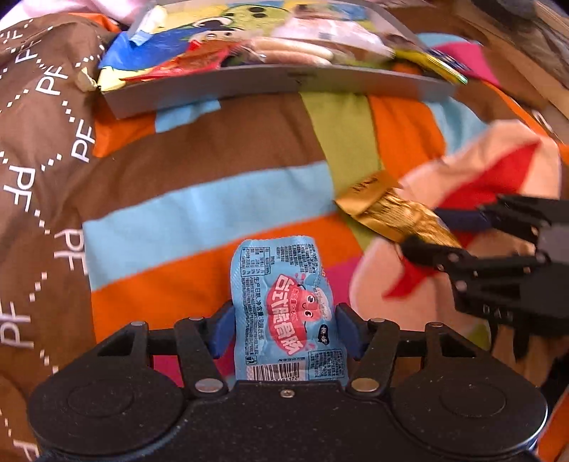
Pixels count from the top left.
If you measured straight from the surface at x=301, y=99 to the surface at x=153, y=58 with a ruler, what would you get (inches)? about 6.8in
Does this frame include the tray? yep
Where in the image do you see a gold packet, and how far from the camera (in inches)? x=391, y=210, 7.5in
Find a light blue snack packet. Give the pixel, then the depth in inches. x=284, y=295, 5.7in
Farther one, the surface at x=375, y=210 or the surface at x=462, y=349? the surface at x=375, y=210
